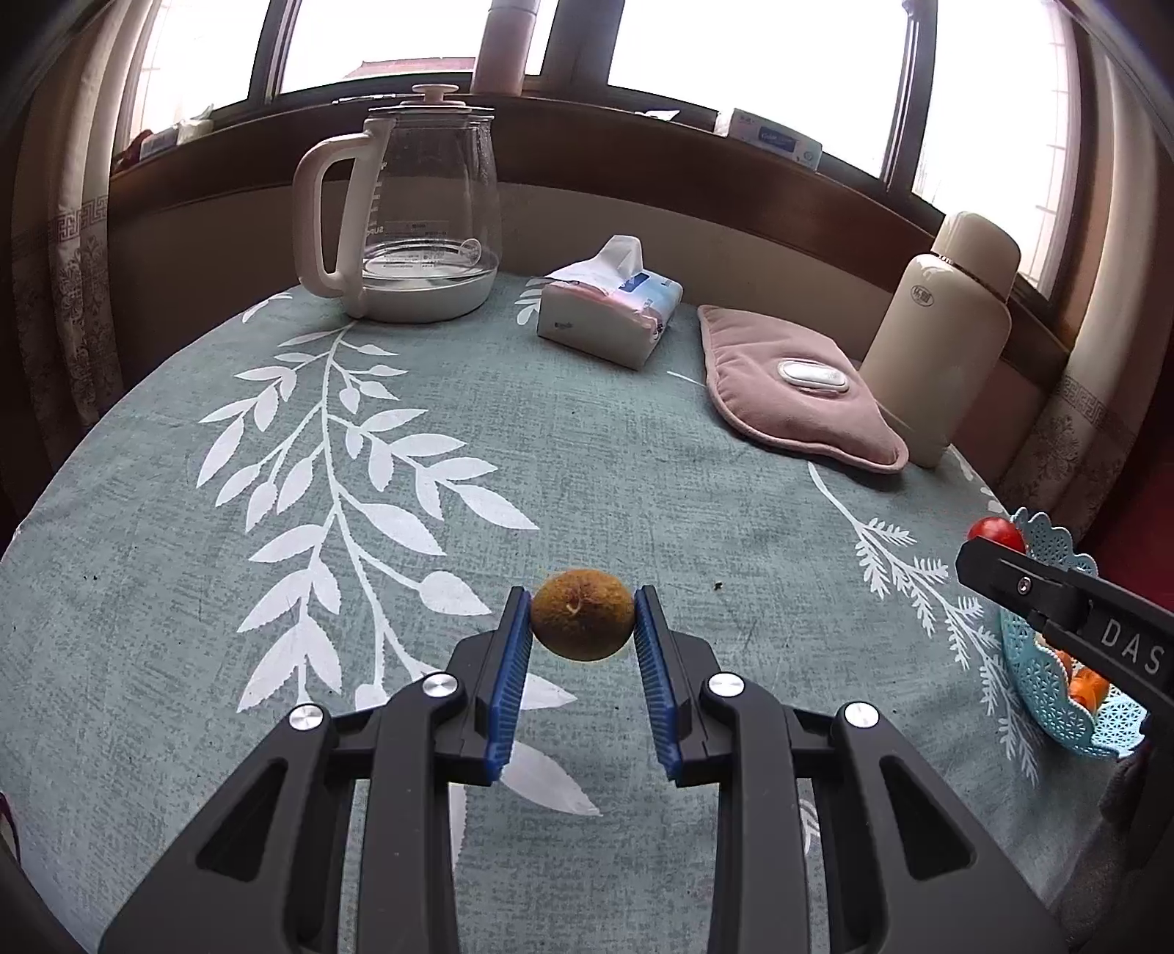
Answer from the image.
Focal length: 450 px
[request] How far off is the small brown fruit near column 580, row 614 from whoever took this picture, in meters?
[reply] 0.107 m from the camera.
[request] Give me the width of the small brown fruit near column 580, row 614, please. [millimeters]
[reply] Maybe 26 mm.
